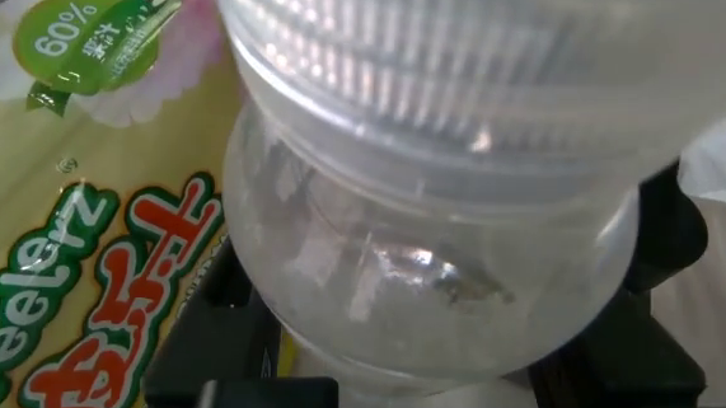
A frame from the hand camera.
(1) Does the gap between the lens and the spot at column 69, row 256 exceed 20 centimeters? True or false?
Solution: False.
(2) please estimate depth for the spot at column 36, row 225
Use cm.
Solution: 9.0 centimeters.
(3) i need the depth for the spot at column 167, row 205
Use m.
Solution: 0.110 meters.
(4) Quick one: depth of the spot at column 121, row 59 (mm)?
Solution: 103 millimeters.
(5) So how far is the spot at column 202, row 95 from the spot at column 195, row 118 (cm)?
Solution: 0.7 centimeters.
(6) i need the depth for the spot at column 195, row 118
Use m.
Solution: 0.113 meters.
